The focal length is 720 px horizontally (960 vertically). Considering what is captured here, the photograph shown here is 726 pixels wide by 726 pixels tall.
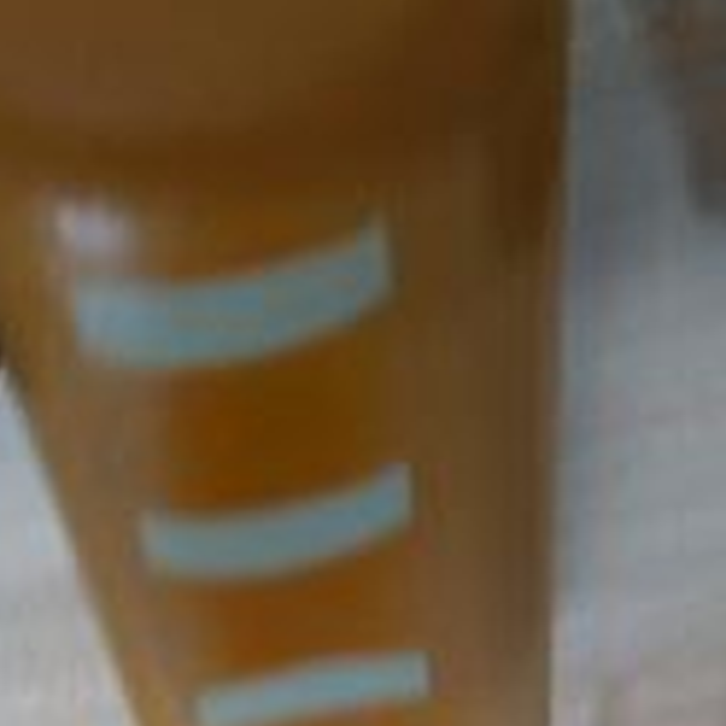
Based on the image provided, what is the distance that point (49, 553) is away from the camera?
8.7 cm

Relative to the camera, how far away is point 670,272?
7.8 cm

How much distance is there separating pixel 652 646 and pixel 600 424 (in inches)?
1.31

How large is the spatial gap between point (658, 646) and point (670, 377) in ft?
0.118

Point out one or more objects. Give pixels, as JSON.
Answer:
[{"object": "orange-brown mass", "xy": [307, 406]}]

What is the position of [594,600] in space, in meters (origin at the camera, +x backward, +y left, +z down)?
(-0.099, -0.031, 0.024)

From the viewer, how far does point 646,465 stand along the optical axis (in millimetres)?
89

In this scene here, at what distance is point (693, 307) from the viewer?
80 millimetres

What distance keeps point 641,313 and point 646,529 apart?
0.99 inches

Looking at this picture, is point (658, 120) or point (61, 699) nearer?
point (658, 120)

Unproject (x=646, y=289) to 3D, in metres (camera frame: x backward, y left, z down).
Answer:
(-0.079, -0.031, -0.006)

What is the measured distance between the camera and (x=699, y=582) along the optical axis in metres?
0.098

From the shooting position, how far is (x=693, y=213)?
0.247 ft

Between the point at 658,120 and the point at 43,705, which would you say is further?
the point at 43,705

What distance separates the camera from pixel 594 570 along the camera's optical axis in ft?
0.317

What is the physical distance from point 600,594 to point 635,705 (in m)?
0.020

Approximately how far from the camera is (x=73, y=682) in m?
0.097
